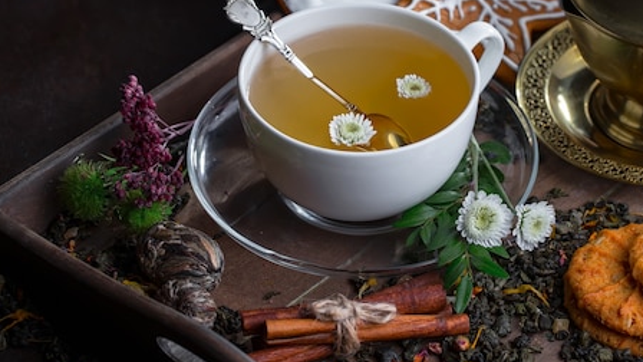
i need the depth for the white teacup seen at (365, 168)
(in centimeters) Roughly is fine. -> approx. 67 cm
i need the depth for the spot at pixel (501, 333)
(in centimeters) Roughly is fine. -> approx. 69 cm
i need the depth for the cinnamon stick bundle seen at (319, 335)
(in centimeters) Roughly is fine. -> approx. 68 cm
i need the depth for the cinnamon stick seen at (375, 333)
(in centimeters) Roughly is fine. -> approx. 68 cm
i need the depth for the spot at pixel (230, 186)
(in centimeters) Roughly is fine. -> approx. 73 cm
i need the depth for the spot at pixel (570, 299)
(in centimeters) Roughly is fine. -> approx. 70 cm
